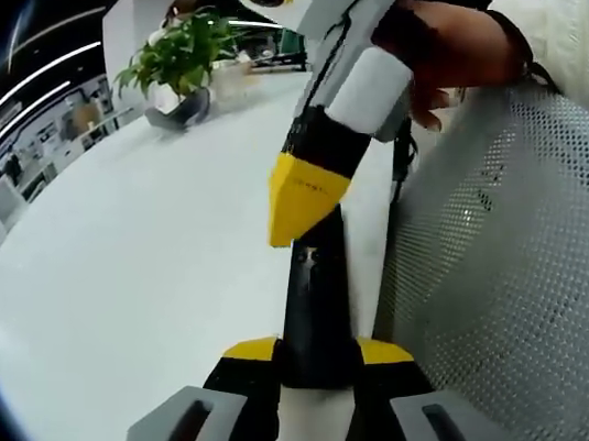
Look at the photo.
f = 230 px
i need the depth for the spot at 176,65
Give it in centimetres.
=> About 43.8 centimetres
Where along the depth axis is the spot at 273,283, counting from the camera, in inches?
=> About 6.3 inches
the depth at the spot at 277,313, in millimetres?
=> About 141 millimetres
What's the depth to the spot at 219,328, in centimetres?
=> About 13.5 centimetres
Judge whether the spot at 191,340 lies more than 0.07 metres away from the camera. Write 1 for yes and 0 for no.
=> 1
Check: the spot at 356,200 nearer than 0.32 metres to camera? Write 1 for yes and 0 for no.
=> 1
